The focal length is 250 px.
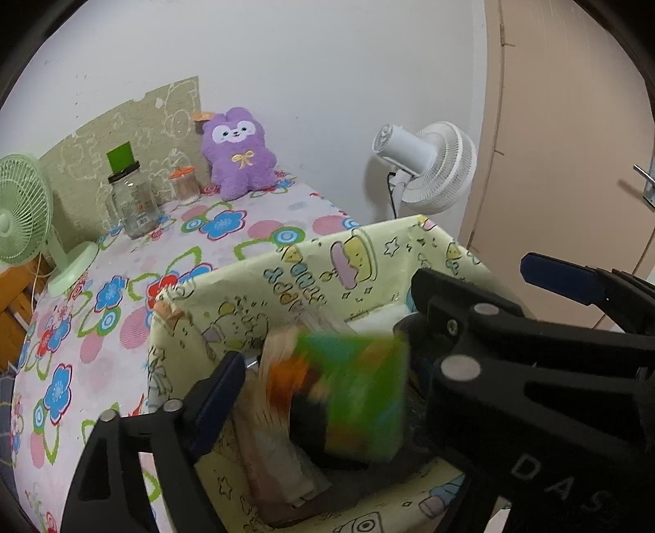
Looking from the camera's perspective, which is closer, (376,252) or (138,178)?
(376,252)

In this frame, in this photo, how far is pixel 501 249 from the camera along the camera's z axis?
0.955 meters

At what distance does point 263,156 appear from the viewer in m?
0.441

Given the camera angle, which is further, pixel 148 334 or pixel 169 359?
pixel 148 334

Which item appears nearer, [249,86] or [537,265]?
[537,265]

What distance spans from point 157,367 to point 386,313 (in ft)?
0.545

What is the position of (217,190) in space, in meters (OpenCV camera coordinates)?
(-0.251, -0.217, 0.496)

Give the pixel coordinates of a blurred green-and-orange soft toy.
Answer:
(352, 394)

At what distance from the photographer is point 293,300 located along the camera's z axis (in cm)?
16.8

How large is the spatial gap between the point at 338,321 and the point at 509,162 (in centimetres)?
106.4

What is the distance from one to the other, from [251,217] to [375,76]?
22.55 inches

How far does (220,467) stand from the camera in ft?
0.315

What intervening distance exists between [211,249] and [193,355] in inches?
9.09

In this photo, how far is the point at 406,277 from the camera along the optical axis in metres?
0.202

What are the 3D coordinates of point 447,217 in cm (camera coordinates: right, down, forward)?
(55.8, -33.2, 107.8)

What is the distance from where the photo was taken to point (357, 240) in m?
0.164

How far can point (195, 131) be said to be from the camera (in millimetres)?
432

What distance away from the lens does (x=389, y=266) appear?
0.613 feet
